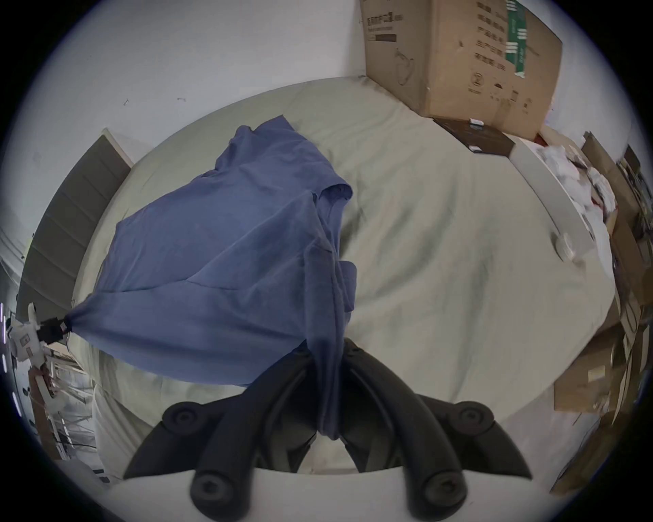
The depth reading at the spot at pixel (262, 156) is 30.4 cm.
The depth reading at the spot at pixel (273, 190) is 25.6 cm.
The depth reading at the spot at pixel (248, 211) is 25.0 cm.
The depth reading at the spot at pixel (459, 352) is 14.6 cm.
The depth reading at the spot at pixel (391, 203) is 23.4 cm.
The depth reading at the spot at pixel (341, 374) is 7.9 cm.
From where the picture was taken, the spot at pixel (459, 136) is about 29.7 cm away.
